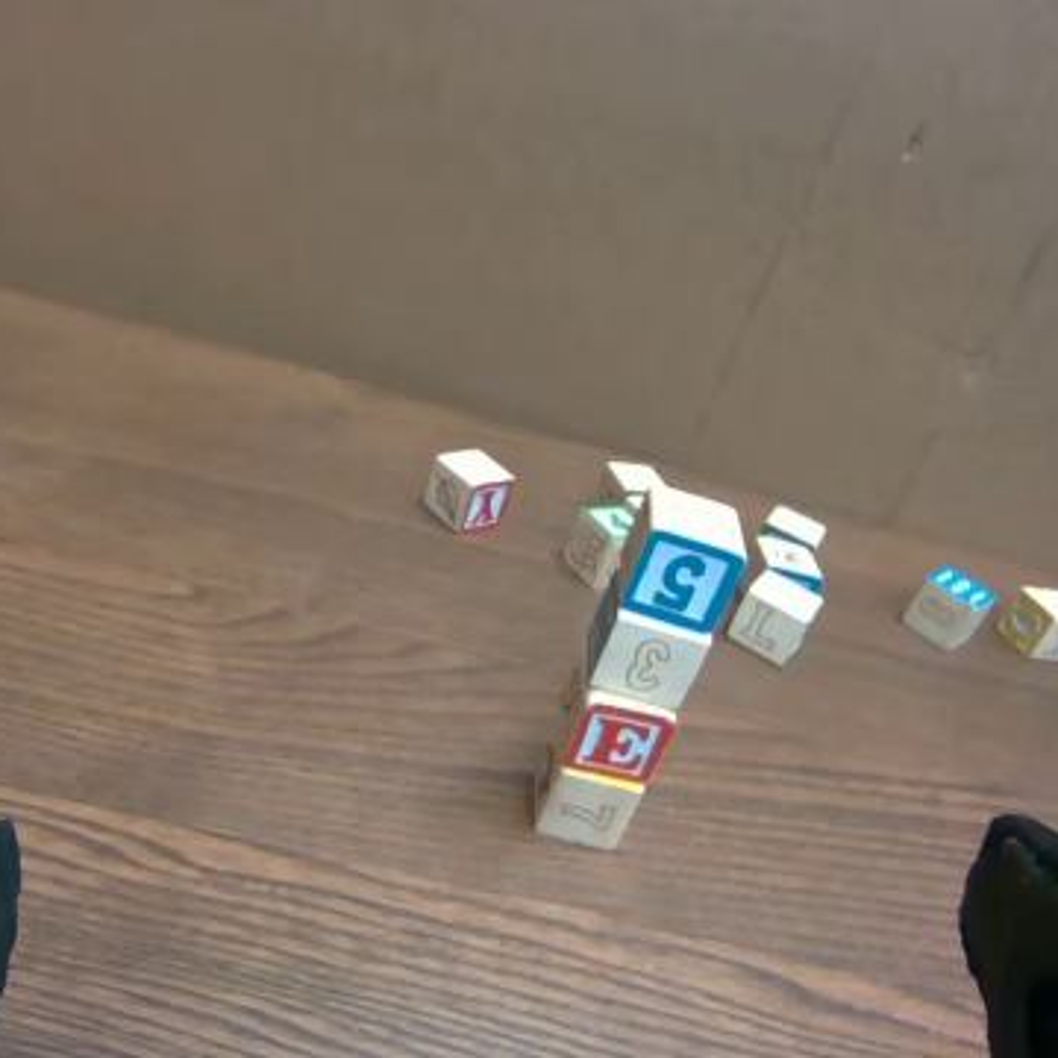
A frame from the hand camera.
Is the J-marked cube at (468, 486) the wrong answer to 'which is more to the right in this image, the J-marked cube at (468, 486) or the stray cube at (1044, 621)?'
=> yes
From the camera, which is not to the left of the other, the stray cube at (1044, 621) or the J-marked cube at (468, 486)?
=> the stray cube
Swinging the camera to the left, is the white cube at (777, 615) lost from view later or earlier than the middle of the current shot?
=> earlier
